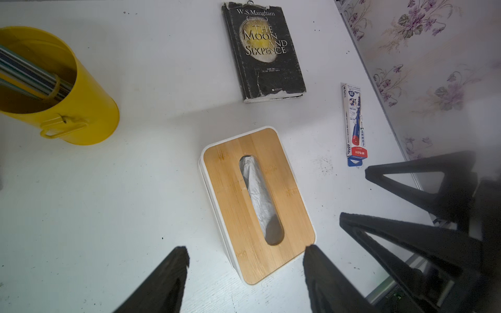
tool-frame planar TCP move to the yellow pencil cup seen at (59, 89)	left by 23 centimeters and up by 6 centimeters
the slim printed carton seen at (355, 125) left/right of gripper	right
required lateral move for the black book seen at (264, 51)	right
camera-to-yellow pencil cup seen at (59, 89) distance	21 centimeters
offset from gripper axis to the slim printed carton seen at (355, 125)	right by 27 centimeters and down by 5 centimeters
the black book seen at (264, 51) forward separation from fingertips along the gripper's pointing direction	39 centimeters
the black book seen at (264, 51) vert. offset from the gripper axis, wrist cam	up by 10 centimeters
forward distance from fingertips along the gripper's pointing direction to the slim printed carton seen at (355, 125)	36 centimeters
